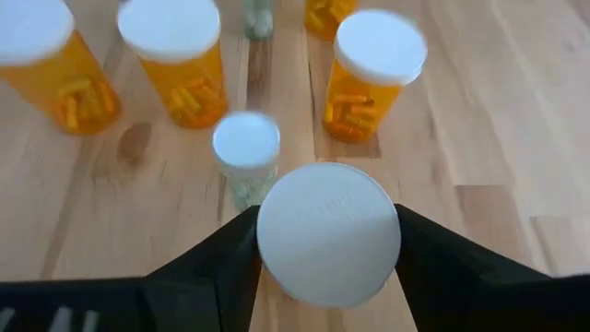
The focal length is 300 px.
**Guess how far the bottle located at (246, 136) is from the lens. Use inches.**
4.6 inches

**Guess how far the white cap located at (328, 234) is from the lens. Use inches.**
3.6 inches

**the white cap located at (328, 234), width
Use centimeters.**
4.3 centimeters

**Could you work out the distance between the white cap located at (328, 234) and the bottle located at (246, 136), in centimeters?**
5.1 centimeters

